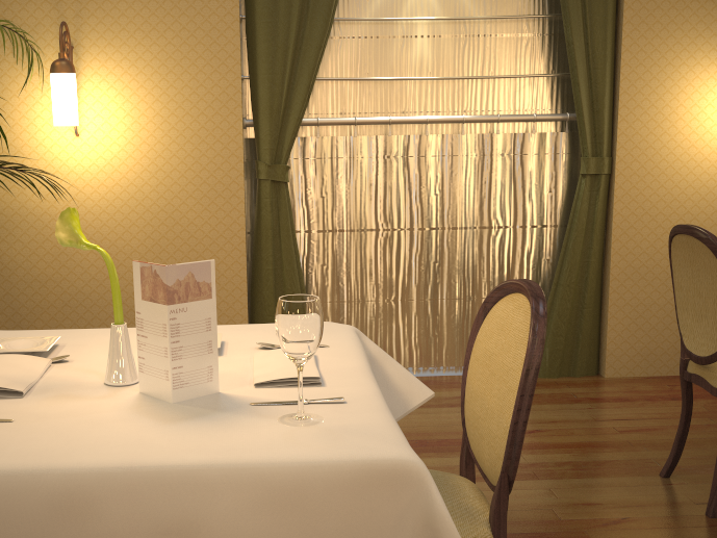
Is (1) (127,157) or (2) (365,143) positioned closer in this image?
(1) (127,157)

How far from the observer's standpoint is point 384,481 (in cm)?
150

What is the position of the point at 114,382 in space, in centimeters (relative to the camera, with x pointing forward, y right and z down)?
(190, -51, 24)

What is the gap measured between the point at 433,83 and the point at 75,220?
3.15 m

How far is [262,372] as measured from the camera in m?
1.98

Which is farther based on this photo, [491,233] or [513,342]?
[491,233]

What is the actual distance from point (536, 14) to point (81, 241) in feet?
11.4

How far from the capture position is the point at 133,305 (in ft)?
14.9

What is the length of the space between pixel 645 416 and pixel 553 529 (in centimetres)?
138

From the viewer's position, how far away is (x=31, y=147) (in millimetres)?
4380

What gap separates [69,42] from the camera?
13.9 feet

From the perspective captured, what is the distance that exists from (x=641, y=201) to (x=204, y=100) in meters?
2.22

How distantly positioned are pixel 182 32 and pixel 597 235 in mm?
2286

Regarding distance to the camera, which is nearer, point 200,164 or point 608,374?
point 200,164

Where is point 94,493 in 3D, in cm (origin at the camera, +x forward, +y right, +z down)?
(144, -42, 36)

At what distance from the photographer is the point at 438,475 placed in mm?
2154

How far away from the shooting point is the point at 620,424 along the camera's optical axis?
410 cm

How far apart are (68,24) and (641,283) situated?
10.2 feet

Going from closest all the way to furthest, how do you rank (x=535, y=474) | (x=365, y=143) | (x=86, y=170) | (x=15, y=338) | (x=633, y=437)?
(x=15, y=338), (x=535, y=474), (x=633, y=437), (x=86, y=170), (x=365, y=143)

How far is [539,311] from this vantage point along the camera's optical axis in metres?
1.88

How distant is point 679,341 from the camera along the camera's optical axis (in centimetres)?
489

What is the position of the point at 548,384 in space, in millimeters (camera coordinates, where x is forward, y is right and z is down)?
(4739, 962, 588)

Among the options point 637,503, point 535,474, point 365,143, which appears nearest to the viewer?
point 637,503
